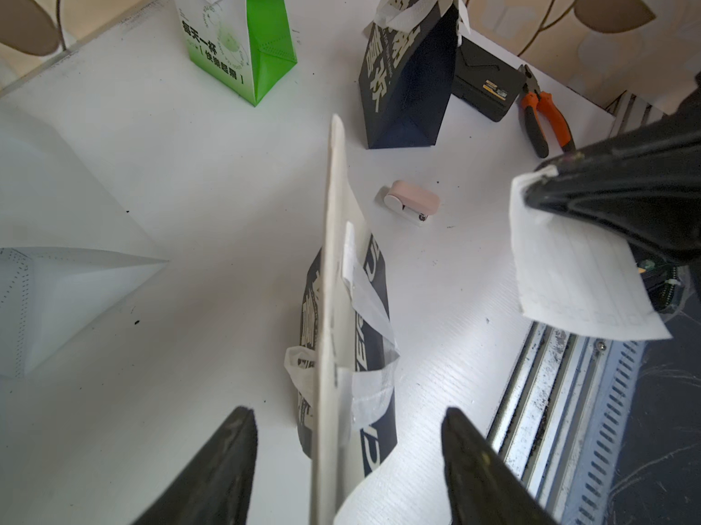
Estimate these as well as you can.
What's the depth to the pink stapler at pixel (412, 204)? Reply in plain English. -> Judging by eye, the pink stapler at pixel (412, 204) is 373 mm from the camera.
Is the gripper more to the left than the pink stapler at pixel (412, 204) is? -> Yes.
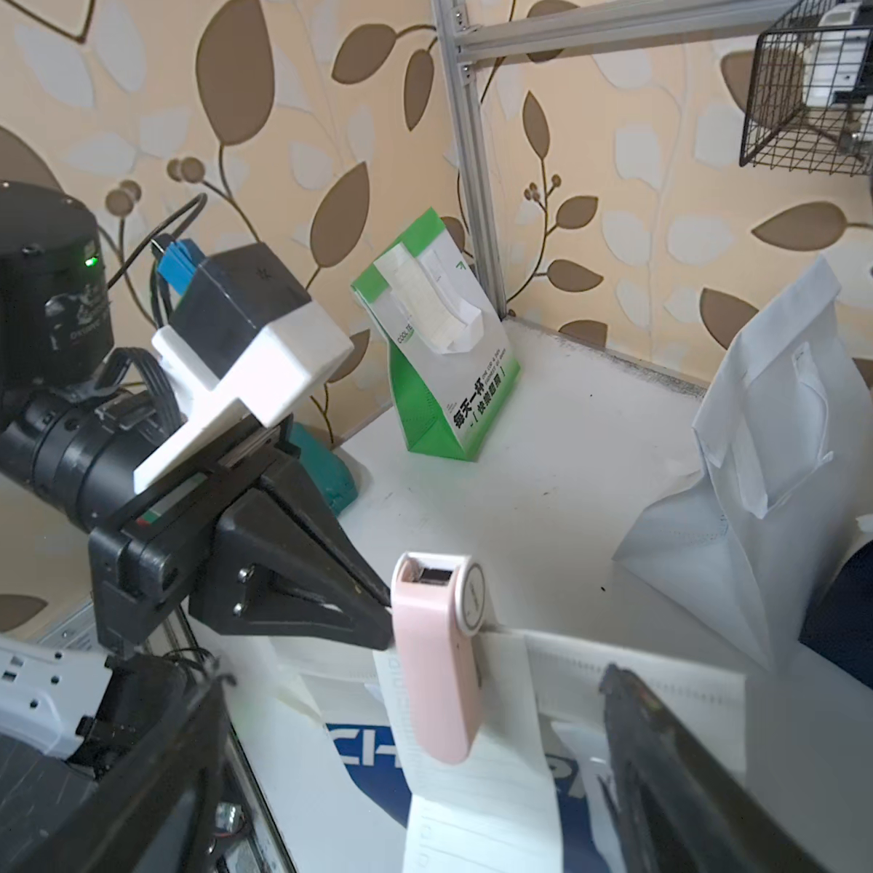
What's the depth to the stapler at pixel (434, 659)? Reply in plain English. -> Judging by eye, the stapler at pixel (434, 659) is 181 mm from the camera.
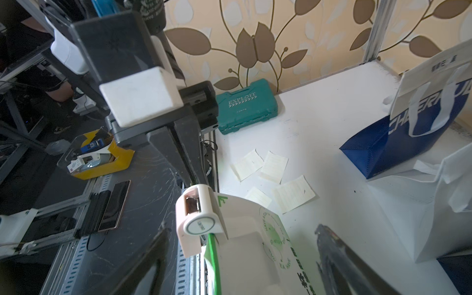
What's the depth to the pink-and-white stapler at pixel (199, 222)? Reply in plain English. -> Judging by eye, the pink-and-white stapler at pixel (199, 222) is 129 mm from the camera.
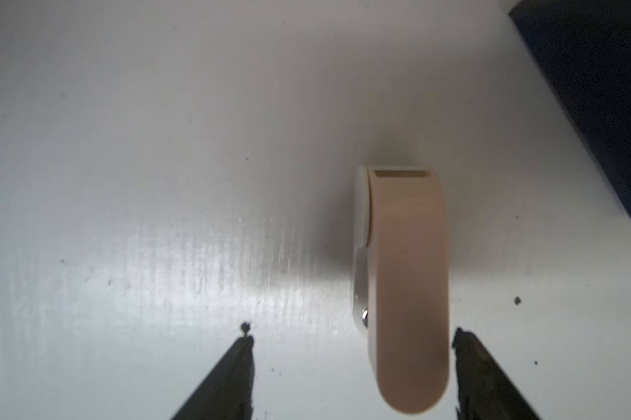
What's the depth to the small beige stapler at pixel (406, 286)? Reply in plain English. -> Judging by eye, the small beige stapler at pixel (406, 286) is 98 mm from the camera.
